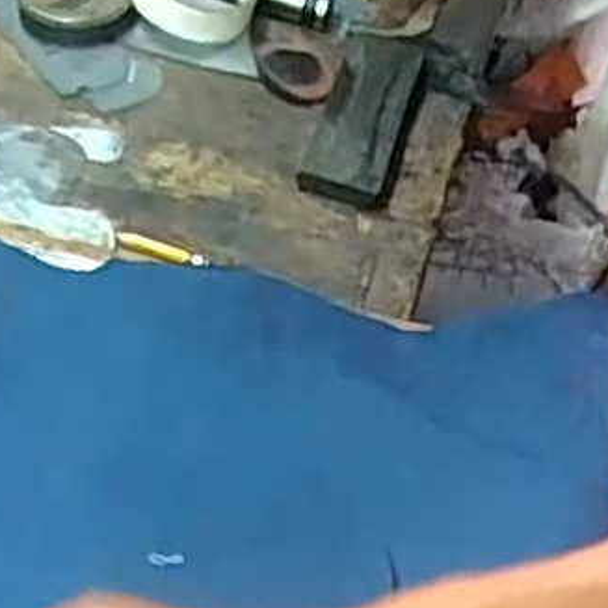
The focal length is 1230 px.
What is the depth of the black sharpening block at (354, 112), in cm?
79.2
